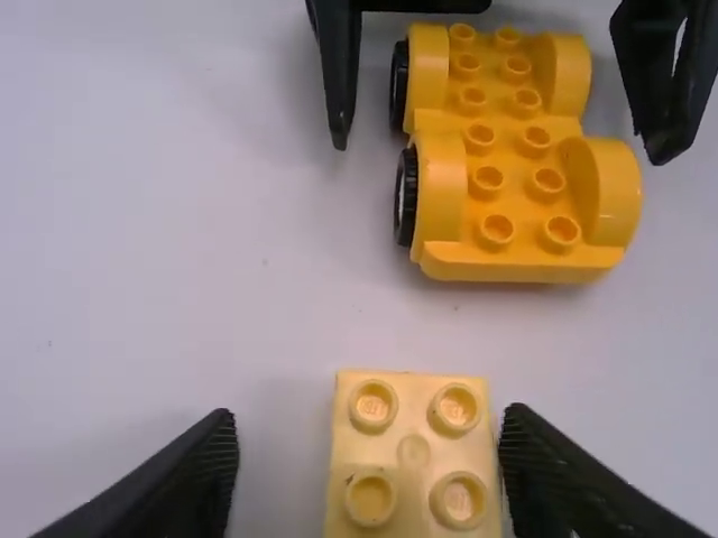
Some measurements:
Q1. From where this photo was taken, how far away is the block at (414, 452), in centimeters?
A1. 8.3 cm, roughly.

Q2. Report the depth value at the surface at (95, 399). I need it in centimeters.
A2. It's 10.4 cm away.

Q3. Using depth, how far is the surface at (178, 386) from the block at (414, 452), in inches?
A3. They're about 2.4 in apart.

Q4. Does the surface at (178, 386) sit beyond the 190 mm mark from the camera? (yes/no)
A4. no

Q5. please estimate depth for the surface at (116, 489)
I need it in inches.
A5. Roughly 2.4 in from the viewpoint.

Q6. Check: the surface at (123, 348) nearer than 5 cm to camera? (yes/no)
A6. no

